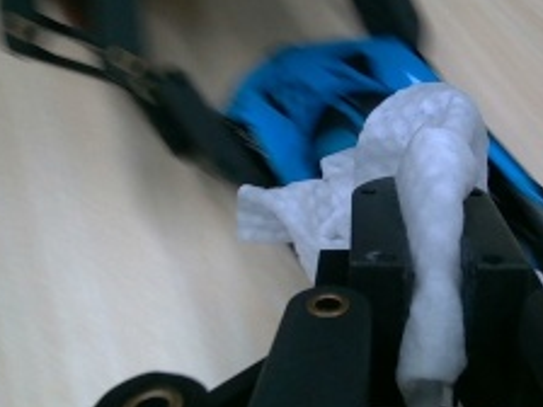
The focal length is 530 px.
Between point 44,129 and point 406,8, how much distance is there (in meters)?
0.12

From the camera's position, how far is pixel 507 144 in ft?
0.56

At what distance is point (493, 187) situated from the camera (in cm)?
13.6

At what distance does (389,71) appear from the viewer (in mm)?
158

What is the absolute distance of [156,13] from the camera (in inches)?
8.23

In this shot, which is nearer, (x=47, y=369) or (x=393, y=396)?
(x=393, y=396)

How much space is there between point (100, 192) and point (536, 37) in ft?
0.56

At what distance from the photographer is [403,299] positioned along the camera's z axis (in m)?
0.07

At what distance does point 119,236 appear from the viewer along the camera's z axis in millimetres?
163

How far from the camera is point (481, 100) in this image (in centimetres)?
18.0

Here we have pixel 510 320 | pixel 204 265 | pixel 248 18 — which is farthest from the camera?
pixel 248 18

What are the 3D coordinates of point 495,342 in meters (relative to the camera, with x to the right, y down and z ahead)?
(0.031, 0.019, 0.069)

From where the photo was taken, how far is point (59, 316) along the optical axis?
0.502ft

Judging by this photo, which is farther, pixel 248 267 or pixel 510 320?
pixel 248 267

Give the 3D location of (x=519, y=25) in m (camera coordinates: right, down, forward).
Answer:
(0.100, -0.072, 0.197)

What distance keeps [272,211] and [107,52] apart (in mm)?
59

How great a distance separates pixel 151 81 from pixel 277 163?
38 millimetres

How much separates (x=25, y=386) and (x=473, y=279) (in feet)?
0.40

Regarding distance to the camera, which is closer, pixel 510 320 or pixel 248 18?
pixel 510 320

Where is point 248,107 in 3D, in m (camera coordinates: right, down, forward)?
(-0.006, -0.028, 0.157)

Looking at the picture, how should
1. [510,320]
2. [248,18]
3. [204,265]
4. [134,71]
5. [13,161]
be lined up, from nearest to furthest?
1. [510,320]
2. [134,71]
3. [204,265]
4. [13,161]
5. [248,18]

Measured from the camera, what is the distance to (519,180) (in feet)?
0.44
